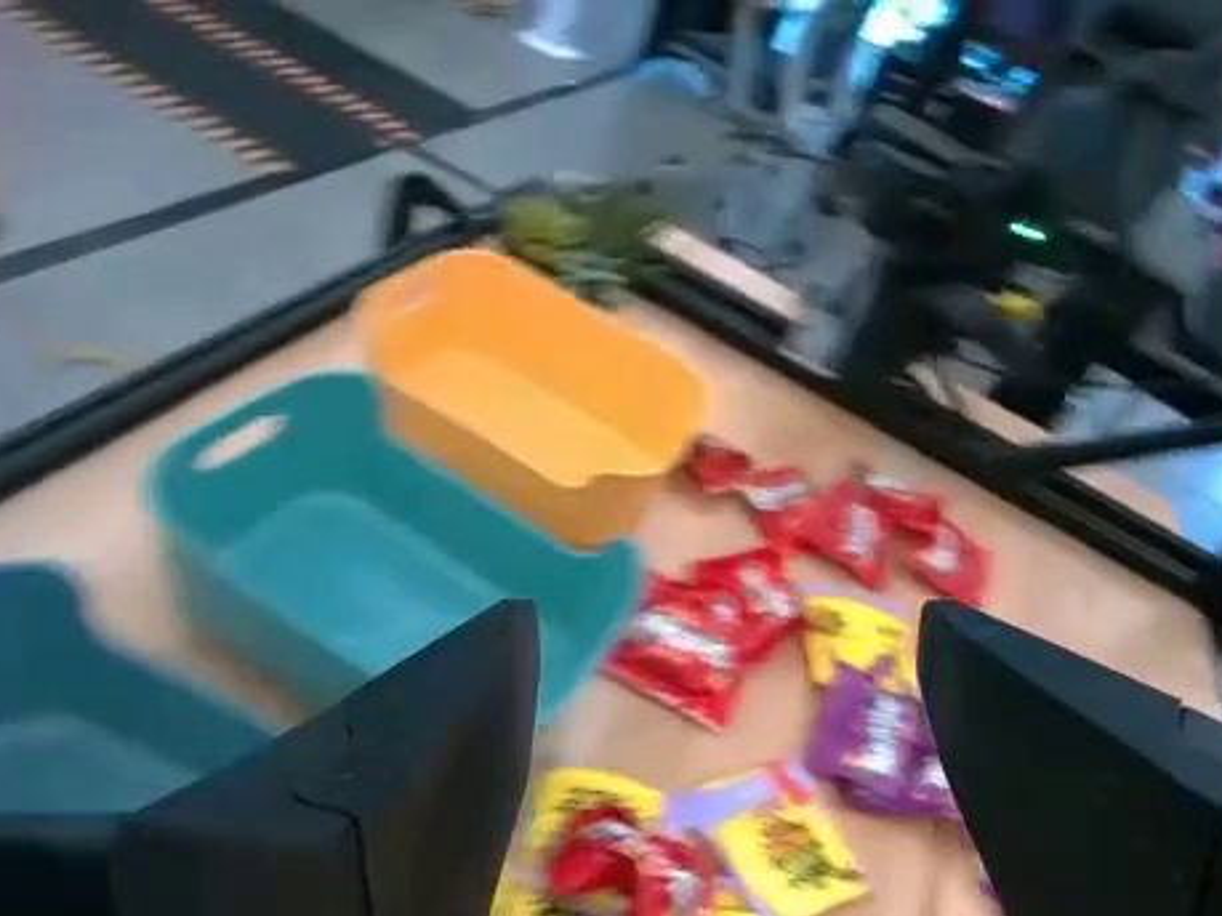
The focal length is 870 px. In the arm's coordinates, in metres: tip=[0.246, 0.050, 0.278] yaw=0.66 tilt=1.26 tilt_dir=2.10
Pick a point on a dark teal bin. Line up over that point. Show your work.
Dark teal bin: pixel (25, 722)
Where the gripper would land: below the image
Gap right in the image ≈ -0.174 m
Gap up in the image ≈ 0.128 m
Image right, in the arm's axes = (cos(yaw), sin(yaw)) = (cos(0.66), sin(0.66)) = (0.790, 0.613)
Image up, in the arm's axes = (-sin(yaw), cos(yaw)) = (-0.613, 0.790)
Move = gap right · image right + gap up · image up = -0.174 · (0.790, 0.613) + 0.128 · (-0.613, 0.790) = (-0.216, -0.006) m
Goal = tip + move = (0.246, 0.050) + (-0.216, -0.006) = (0.030, 0.044) m
Distance to move = √((-0.216)² + (-0.006)²) = 0.216 m
Already lined up (within 0.02 m)? 0.216 ≥ 0.02, so no
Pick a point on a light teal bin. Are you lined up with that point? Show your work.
Light teal bin: pixel (344, 549)
Where the gripper would land: below the image
Gap right in the image ≈ -0.089 m
Gap up in the image ≈ 0.261 m
Image right, in the arm's axes = (cos(yaw), sin(yaw)) = (cos(0.66), sin(0.66)) = (0.790, 0.613)
Image up, in the arm's axes = (-sin(yaw), cos(yaw)) = (-0.613, 0.790)
Move = gap right · image right + gap up · image up = -0.089 · (0.790, 0.613) + 0.261 · (-0.613, 0.790) = (-0.230, 0.152) m
Goal = tip + move = (0.246, 0.050) + (-0.230, 0.152) = (0.016, 0.202) m
Distance to move = √((-0.230)² + 0.152²) = 0.276 m
Lined up (within 0.02 m)? 0.276 ≥ 0.02, so no
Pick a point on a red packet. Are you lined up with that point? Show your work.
Red packet: pixel (752, 573)
Where the gripper would land: below the image
Gap right in the image ≈ 0.147 m
Gap up in the image ≈ 0.316 m
Image right, in the arm's axes = (cos(yaw), sin(yaw)) = (cos(0.66), sin(0.66)) = (0.790, 0.613)
Image up, in the arm's axes = (-sin(yaw), cos(yaw)) = (-0.613, 0.790)
Move = gap right · image right + gap up · image up = 0.147 · (0.790, 0.613) + 0.316 · (-0.613, 0.790) = (-0.078, 0.340) m
Goal = tip + move = (0.246, 0.050) + (-0.078, 0.340) = (0.168, 0.390) m
Distance to move = √((-0.078)² + 0.340²) = 0.349 m
Lined up (within 0.02 m)? 0.349 ≥ 0.02, so no
